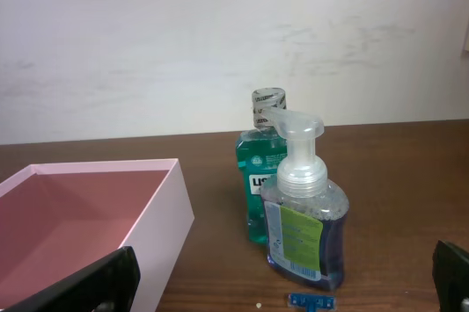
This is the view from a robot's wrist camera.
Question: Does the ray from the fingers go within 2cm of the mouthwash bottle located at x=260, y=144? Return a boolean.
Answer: false

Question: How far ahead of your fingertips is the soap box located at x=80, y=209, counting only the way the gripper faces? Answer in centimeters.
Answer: ~24.5cm

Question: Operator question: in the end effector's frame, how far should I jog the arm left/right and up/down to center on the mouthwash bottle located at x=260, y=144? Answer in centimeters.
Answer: left 1.4cm and down 3.0cm

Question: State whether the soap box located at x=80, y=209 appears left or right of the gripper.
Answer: left

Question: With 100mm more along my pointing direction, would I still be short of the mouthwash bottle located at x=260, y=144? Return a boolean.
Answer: true

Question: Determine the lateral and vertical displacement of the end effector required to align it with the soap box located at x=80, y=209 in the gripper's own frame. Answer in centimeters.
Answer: left 26.4cm and down 15.2cm

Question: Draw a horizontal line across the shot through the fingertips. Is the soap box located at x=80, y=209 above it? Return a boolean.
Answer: true

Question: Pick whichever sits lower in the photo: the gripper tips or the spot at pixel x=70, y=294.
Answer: the spot at pixel x=70, y=294

